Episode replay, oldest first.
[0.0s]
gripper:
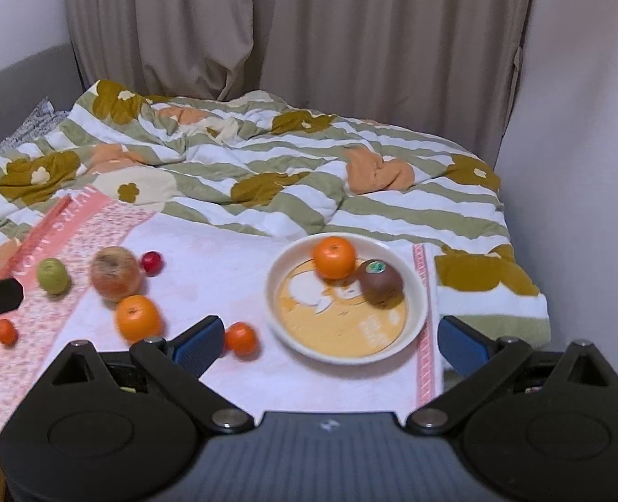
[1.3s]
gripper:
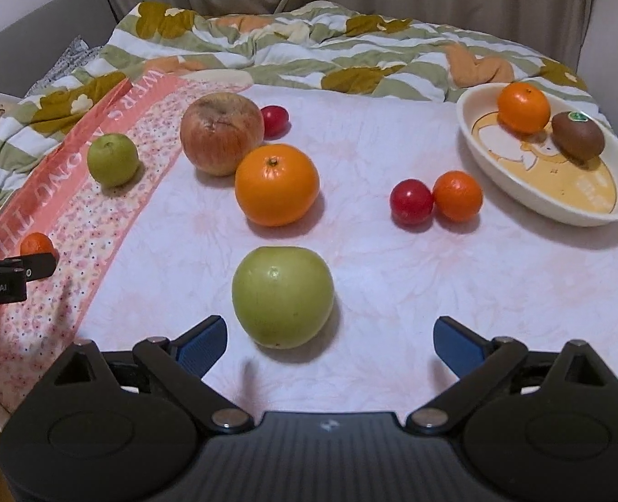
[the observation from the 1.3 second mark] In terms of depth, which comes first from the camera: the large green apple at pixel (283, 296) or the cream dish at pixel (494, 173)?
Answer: the large green apple
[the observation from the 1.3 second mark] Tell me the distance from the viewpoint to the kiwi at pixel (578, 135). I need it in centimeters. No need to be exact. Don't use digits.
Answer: twenty-three centimetres
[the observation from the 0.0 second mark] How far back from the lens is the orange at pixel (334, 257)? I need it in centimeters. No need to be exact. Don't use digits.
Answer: forty-three centimetres
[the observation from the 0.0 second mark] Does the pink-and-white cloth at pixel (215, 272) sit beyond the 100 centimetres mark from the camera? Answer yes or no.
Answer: no
